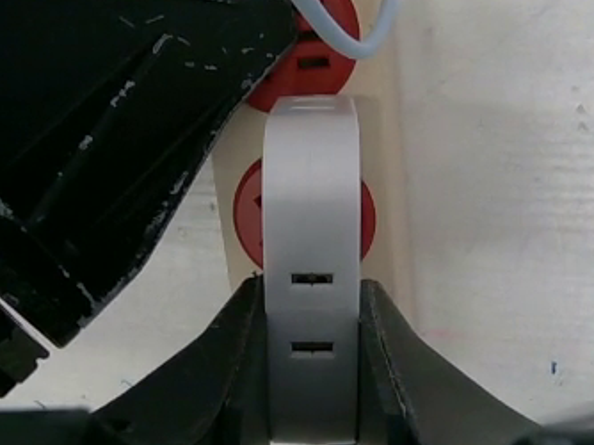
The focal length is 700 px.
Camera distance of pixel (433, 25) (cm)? That's 18.3 centimetres.
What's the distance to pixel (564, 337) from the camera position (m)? The depth is 0.201 metres.
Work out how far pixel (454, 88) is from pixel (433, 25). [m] Roughly 0.017 metres in a straight line.
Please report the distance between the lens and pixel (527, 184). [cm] Roughly 19.0 centimetres from the viewpoint.
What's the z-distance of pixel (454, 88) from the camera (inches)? About 7.3 inches from the camera.
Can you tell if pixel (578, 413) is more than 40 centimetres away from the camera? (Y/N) N
